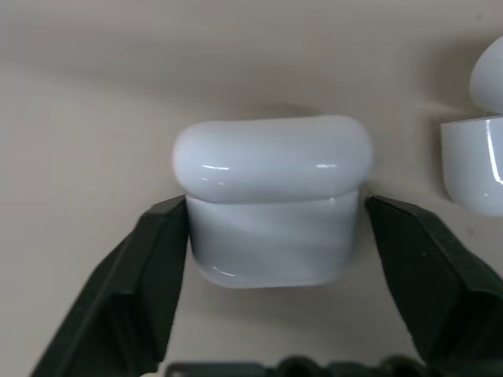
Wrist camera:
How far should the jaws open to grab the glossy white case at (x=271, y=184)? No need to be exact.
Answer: About 46 millimeters across.
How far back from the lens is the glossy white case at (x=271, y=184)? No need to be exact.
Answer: Approximately 76 millimeters.
